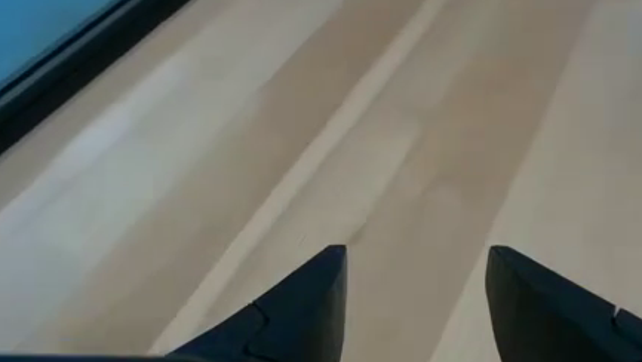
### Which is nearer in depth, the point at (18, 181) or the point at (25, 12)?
The point at (18, 181)

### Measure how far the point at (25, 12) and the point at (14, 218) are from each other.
82.2 inches

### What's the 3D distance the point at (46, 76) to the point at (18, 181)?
2.4 inches

